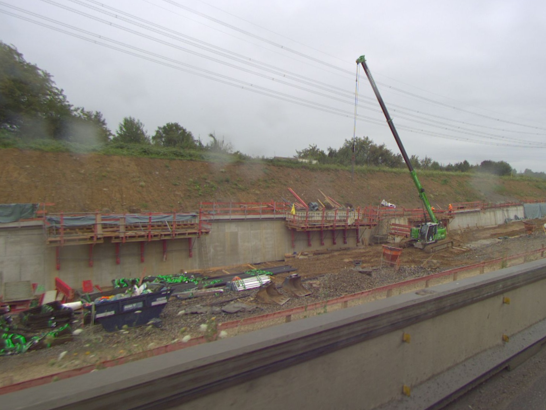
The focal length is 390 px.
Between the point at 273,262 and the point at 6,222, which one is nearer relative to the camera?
the point at 6,222

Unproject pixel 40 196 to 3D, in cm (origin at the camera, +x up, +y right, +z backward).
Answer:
(69, -1799, -3258)

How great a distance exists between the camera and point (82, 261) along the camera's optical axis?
29516 millimetres

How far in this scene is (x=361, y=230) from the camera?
148 feet

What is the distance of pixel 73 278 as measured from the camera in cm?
2908

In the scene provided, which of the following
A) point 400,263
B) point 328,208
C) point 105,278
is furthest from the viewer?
point 328,208

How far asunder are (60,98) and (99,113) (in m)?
27.9

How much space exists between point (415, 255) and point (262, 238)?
1429cm

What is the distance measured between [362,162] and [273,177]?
32.7 meters

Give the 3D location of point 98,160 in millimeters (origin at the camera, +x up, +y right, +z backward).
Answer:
(4135, -16462, -39202)

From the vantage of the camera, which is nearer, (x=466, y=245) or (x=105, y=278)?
(x=105, y=278)

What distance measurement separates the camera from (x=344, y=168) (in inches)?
2271

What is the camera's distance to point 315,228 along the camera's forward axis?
38408 millimetres

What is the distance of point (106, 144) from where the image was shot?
4564 centimetres

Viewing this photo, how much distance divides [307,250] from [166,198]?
47.0ft

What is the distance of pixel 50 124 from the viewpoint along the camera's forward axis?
51.0 m

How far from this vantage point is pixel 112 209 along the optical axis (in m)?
33.9

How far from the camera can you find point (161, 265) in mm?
32381

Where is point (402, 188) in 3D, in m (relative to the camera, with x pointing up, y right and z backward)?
(2.45, 20.19, -59.58)

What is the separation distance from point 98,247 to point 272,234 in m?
15.0

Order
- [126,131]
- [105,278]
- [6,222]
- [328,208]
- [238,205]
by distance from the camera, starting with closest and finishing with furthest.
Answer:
1. [6,222]
2. [105,278]
3. [238,205]
4. [328,208]
5. [126,131]

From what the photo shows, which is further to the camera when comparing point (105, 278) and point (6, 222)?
point (105, 278)

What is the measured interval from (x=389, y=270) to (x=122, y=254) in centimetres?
1998
